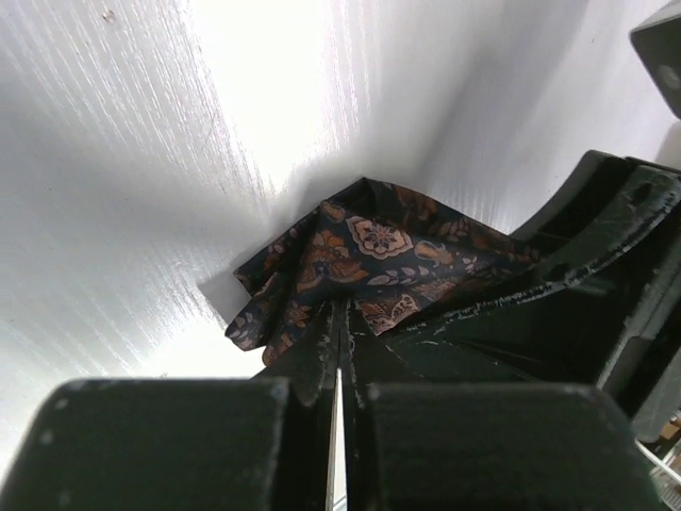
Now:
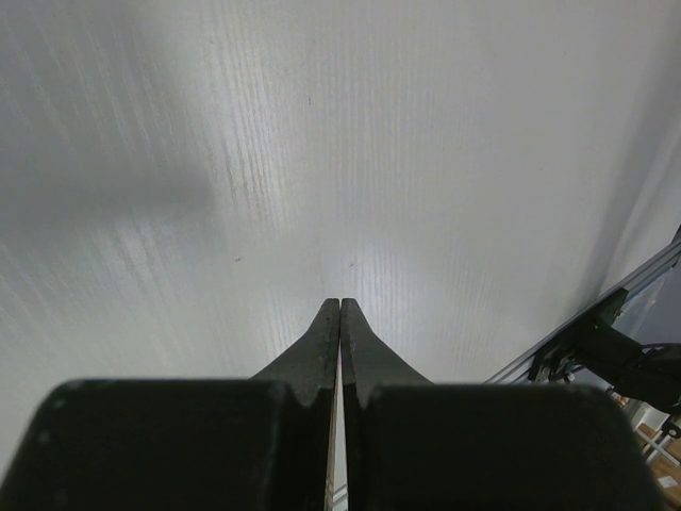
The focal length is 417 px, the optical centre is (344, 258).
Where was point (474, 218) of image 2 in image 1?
hidden
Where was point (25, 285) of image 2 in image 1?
out of view
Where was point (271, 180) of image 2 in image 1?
[187, 288]
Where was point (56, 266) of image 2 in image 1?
out of view
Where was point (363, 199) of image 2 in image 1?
hidden
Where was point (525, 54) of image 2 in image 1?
[535, 55]
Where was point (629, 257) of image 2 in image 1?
hidden
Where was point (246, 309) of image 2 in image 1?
hidden
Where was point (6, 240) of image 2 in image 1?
out of view
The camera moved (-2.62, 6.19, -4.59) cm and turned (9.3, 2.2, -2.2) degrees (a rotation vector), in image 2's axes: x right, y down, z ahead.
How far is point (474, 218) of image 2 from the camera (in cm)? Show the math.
In image 1: hidden, so can't triangulate
Estimated depth ≈ 28.0 cm
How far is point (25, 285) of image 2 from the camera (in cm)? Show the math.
In image 1: out of view, so can't triangulate
Estimated depth ≈ 13.9 cm
